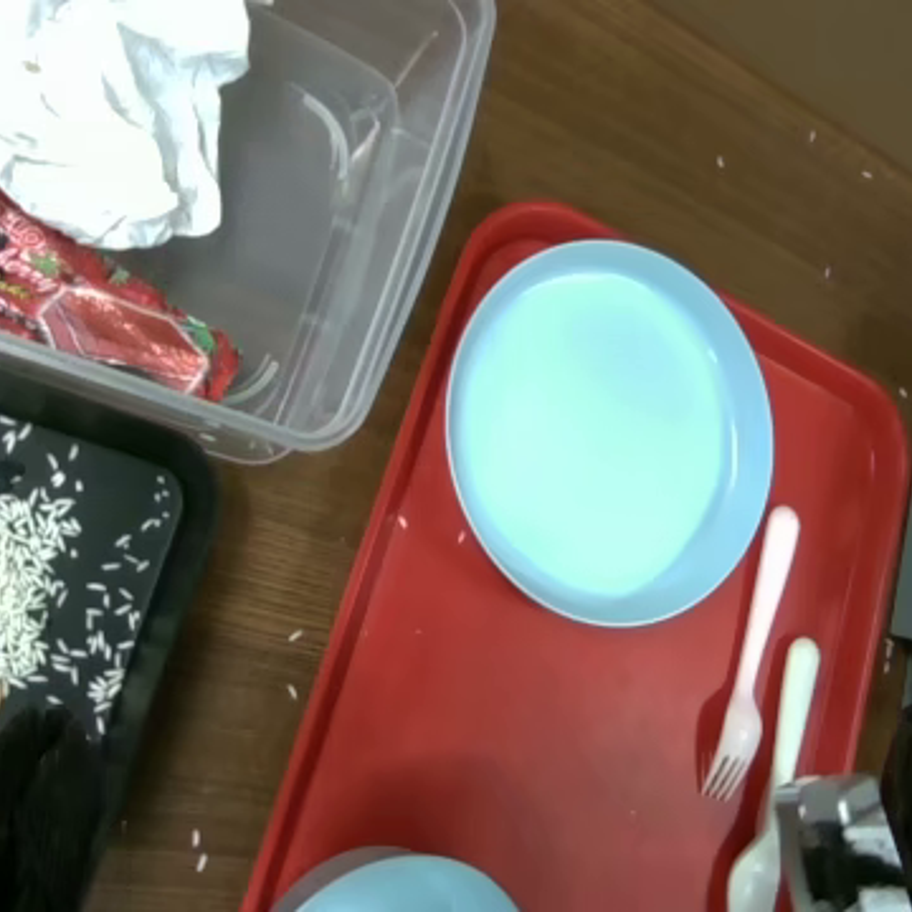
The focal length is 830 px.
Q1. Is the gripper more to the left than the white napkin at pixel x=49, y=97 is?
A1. no

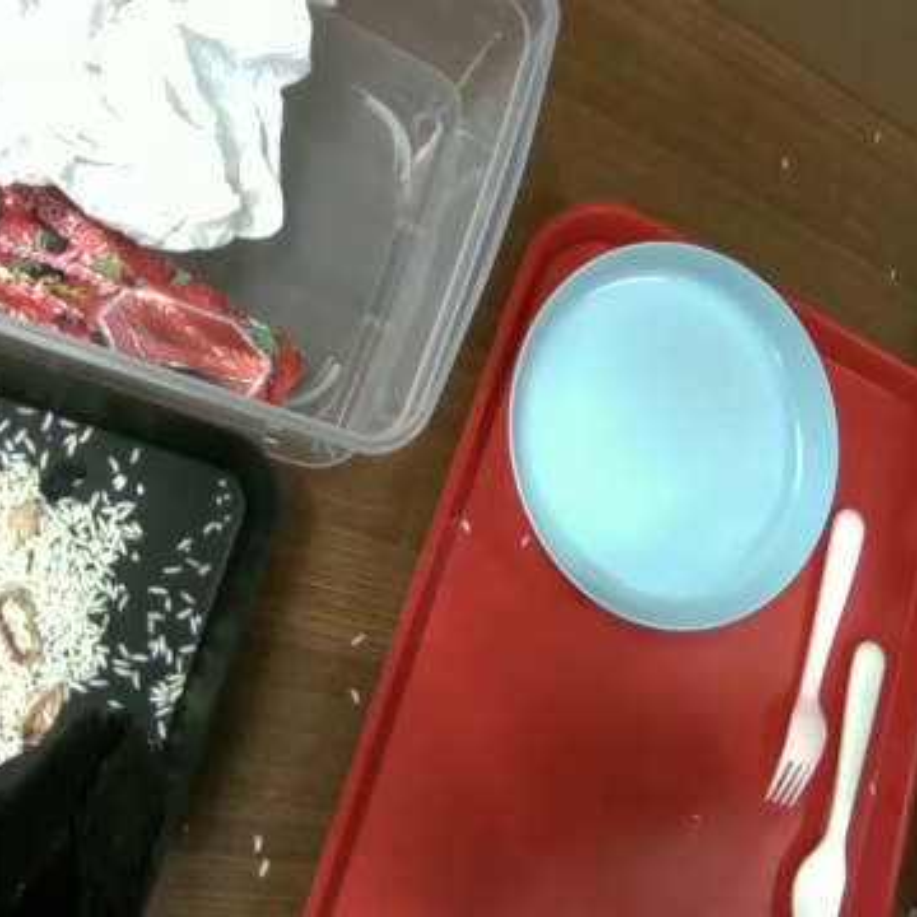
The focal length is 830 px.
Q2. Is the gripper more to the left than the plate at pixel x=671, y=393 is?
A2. yes

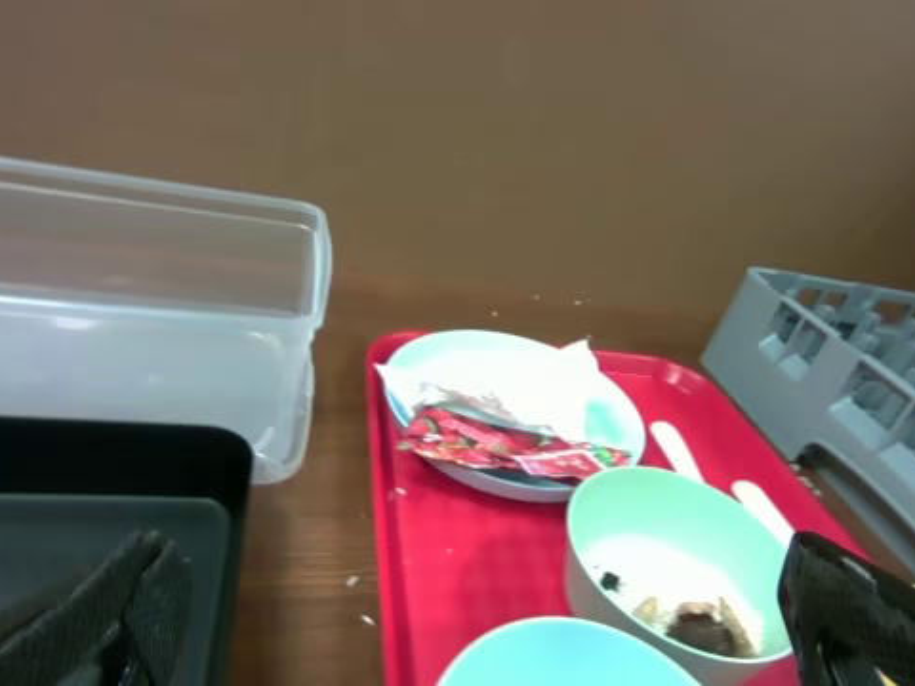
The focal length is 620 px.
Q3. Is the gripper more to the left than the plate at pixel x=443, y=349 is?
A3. no

